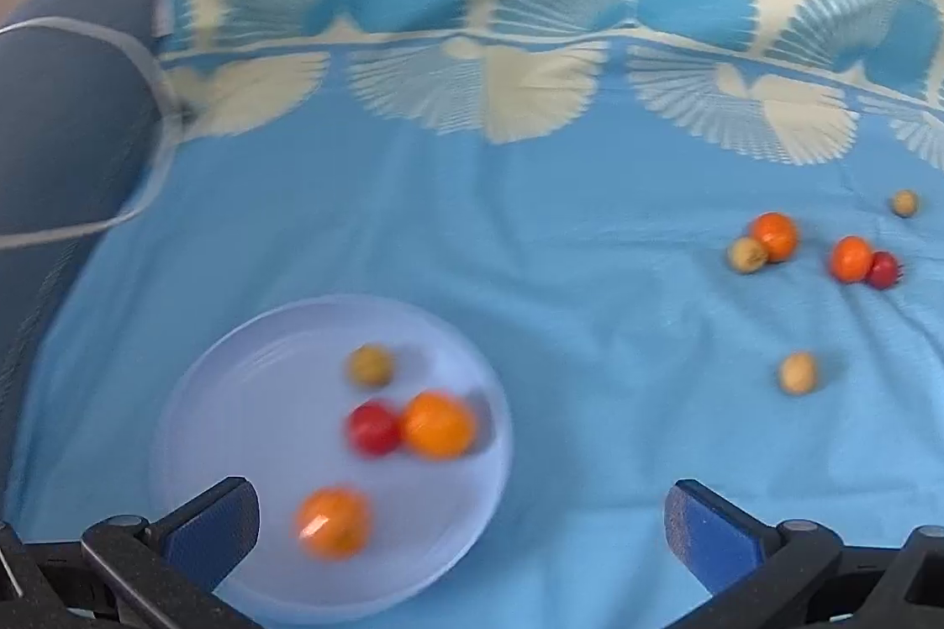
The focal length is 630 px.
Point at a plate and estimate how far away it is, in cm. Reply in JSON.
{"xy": [261, 407], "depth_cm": 36.1}
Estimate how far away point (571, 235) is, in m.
0.460
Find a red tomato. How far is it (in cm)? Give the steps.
Location: (373, 425)
Edges: (366, 403), (379, 457)
Apparent size = √((379 − 366)² + (457 − 403)²) = 56 px
Real size ≈ 3.1 cm
Depth = focal length × real size ÷ apparent size = 630 × 3.1 ÷ 56 = 34.9 cm
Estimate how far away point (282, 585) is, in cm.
29.5
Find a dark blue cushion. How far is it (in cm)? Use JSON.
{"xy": [37, 129], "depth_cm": 37.2}
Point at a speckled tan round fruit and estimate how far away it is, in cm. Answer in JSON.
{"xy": [798, 376], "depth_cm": 36.5}
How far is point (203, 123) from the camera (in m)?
0.557
